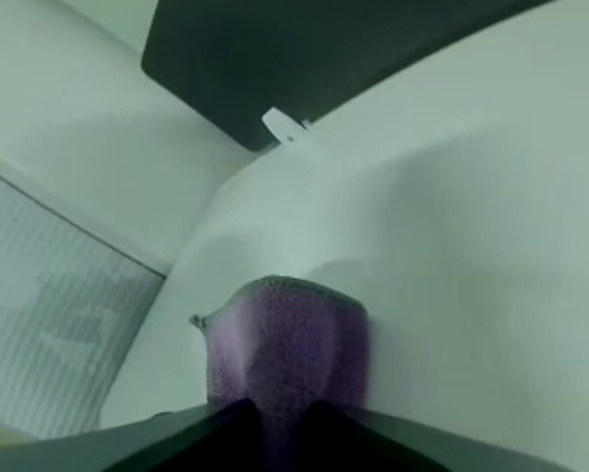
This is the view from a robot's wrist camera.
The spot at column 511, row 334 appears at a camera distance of 0.09 metres.
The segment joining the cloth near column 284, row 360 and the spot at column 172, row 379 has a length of 0.25 metres.
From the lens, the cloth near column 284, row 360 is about 0.10 metres away.
